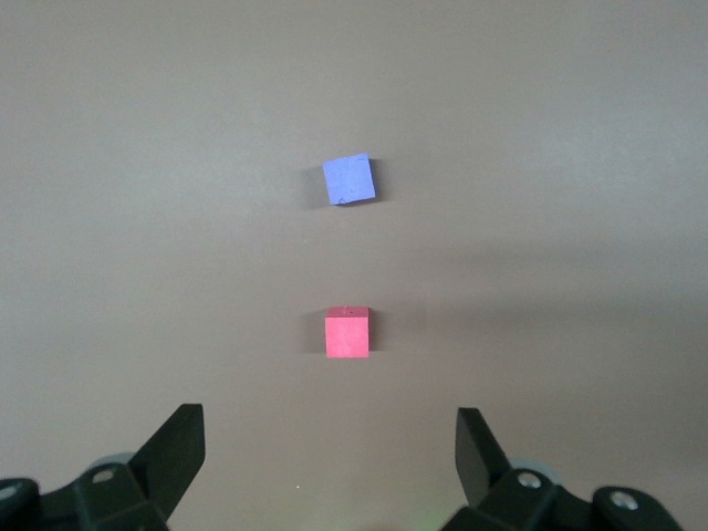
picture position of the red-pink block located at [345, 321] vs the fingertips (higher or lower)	Higher
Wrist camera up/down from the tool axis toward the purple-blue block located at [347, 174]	Up
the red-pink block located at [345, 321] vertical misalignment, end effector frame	1.9 inches down
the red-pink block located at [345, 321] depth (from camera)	23.7 inches
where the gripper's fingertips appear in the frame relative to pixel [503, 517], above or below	Above
